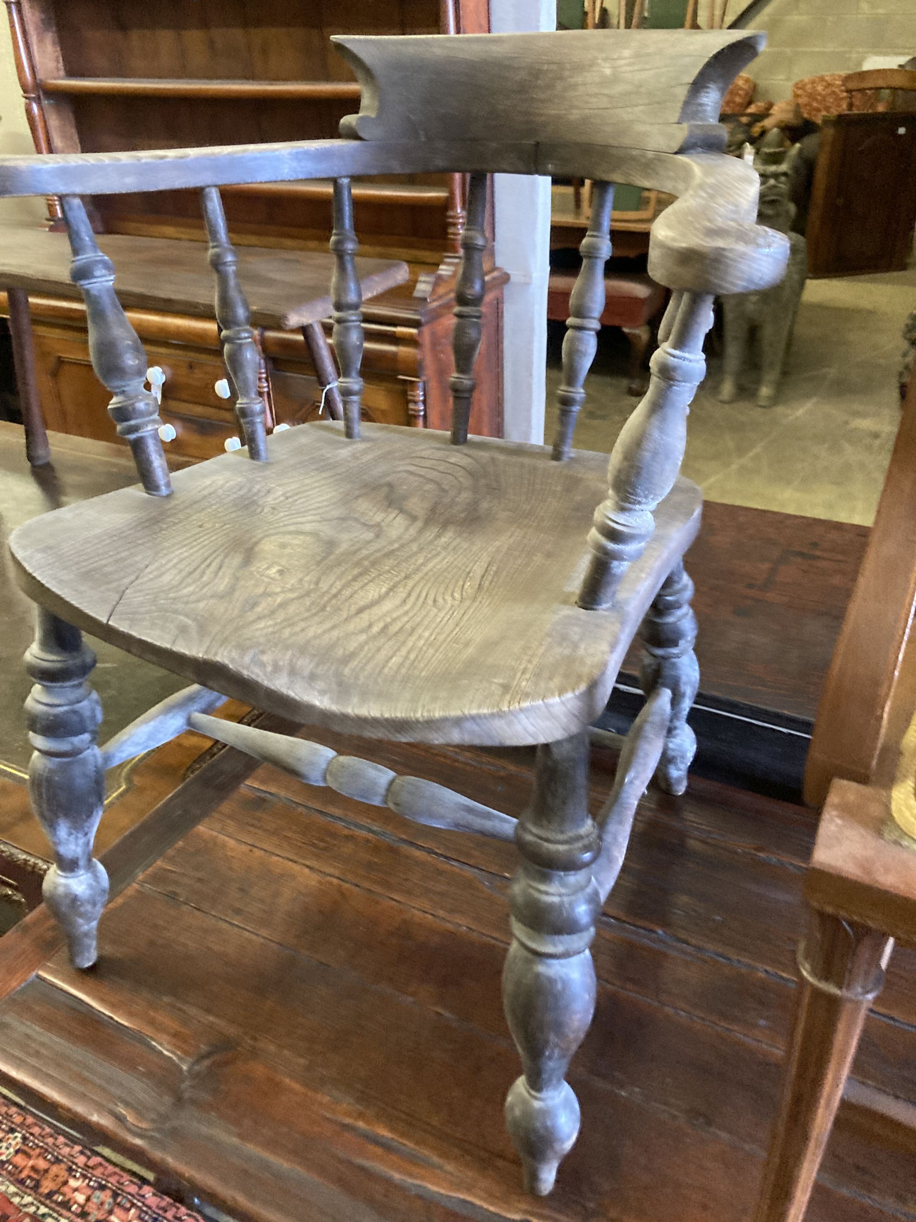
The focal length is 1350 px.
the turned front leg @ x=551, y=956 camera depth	103 centimeters.
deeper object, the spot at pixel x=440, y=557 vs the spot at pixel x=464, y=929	The spot at pixel x=464, y=929.
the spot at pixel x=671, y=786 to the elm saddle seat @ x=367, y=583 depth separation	35 centimeters.
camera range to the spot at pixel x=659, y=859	138 centimeters.
